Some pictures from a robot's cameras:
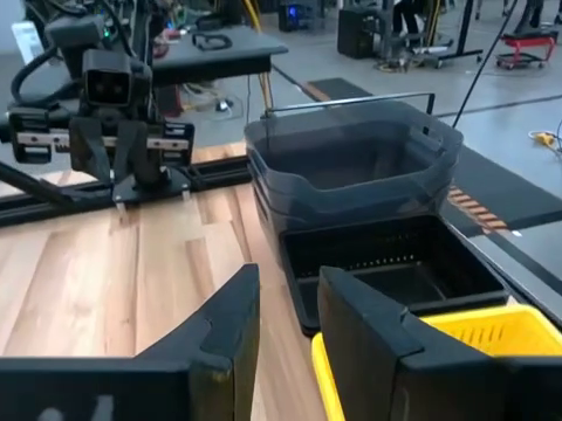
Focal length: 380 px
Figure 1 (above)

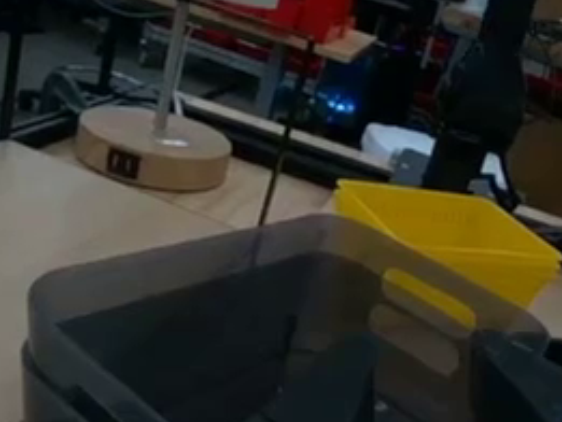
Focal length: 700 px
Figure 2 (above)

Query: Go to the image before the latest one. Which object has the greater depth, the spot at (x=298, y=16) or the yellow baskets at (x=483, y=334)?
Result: spot at (x=298, y=16)
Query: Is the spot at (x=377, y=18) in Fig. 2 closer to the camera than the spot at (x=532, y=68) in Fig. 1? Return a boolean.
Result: true
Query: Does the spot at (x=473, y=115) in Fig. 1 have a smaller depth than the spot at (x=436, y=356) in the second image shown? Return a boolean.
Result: false
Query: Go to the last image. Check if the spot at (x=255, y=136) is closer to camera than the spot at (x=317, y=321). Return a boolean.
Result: false
